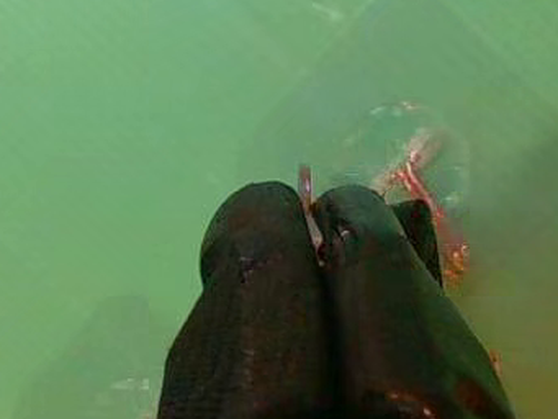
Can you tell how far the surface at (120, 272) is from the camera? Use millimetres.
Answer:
168 mm, roughly.
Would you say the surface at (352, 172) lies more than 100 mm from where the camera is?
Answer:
Yes.
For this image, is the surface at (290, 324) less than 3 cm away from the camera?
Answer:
No.
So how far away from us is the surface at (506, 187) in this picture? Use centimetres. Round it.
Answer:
Maybe 14 cm.
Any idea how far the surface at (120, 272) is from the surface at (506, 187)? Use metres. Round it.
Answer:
Roughly 0.09 m.
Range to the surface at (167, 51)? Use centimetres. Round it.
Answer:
The camera is 15 cm from the surface at (167, 51).
